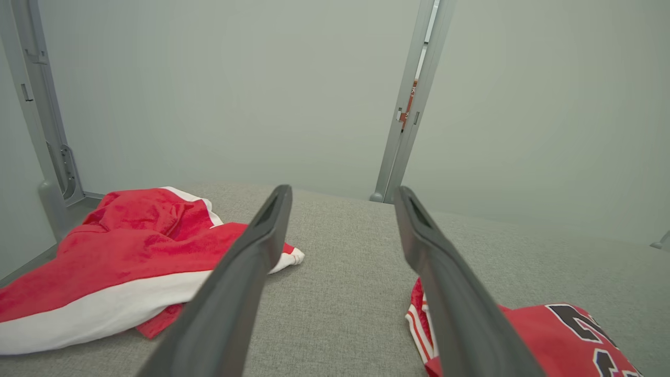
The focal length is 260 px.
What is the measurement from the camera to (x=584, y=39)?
0.60 meters

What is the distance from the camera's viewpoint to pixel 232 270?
0.221 ft

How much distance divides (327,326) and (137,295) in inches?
6.39

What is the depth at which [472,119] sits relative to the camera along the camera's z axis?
69.8 centimetres

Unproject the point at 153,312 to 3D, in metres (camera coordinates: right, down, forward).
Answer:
(-0.146, 0.107, 0.201)

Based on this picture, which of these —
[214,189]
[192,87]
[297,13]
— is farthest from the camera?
[192,87]

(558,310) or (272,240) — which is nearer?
(272,240)

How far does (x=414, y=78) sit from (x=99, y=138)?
37.54 inches

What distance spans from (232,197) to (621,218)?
3.841 feet

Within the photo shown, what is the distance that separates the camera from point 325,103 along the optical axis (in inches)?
27.66

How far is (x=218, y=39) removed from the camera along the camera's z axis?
0.65 m

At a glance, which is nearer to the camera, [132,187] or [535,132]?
[535,132]

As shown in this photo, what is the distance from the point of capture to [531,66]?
0.64 metres

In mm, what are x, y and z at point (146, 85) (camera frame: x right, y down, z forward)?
(-524, -264, 700)

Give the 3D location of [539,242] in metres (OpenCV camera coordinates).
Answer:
(0.362, 0.110, 0.441)

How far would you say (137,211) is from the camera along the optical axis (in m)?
0.29

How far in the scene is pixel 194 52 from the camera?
661 millimetres

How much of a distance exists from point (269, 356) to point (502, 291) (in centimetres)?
27.7

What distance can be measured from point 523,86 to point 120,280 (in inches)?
34.25

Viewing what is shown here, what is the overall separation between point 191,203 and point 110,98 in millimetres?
643

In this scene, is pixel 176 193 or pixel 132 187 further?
pixel 132 187

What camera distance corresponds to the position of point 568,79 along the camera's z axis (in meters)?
0.64

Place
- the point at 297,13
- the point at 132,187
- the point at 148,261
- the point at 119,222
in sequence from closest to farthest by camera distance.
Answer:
1. the point at 148,261
2. the point at 119,222
3. the point at 297,13
4. the point at 132,187
